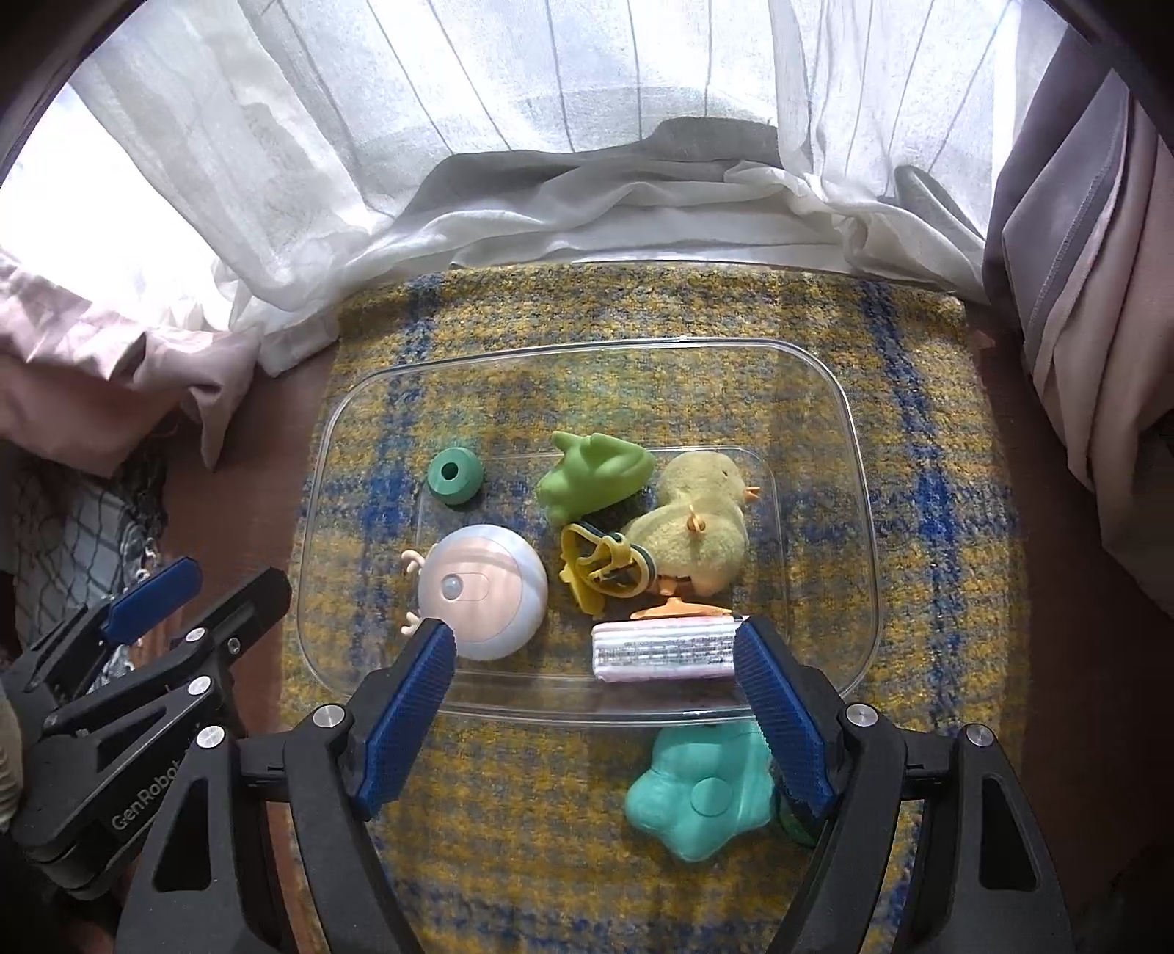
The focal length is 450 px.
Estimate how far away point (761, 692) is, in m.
0.09
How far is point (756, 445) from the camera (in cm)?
25.8
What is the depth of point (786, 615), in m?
0.23
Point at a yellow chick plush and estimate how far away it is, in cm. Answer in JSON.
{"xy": [695, 538], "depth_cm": 19.8}
